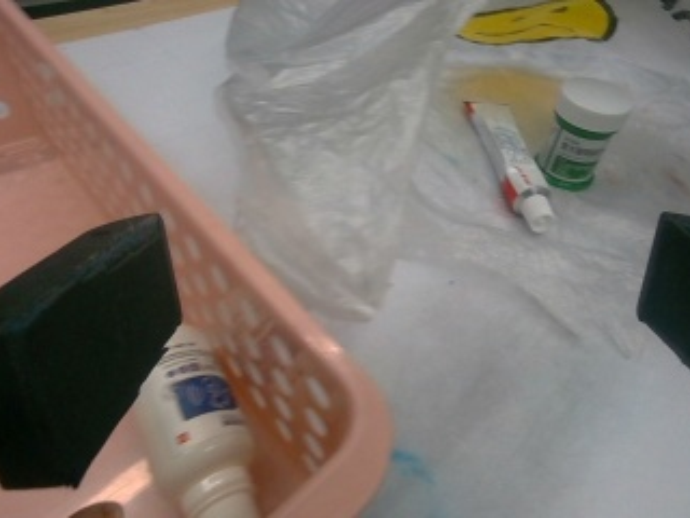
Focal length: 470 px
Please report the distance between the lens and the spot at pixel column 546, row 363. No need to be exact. Maybe 197 millimetres.
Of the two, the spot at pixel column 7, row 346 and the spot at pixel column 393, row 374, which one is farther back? The spot at pixel column 393, row 374, by depth.
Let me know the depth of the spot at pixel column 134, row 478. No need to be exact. Maybe 163 millimetres.
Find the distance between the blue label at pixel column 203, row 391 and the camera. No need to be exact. I'd estimate 152 millimetres.
